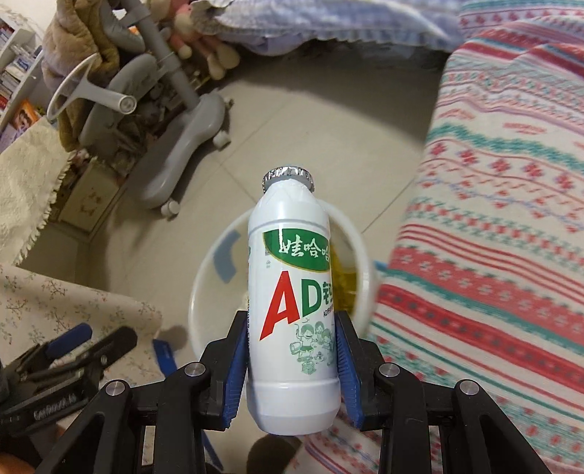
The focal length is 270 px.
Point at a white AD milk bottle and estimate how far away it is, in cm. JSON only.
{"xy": [292, 384], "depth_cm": 7.5}
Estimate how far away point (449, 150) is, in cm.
17.9
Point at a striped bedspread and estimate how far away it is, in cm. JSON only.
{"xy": [481, 292], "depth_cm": 12.8}
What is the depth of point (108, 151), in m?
1.164
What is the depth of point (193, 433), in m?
0.043
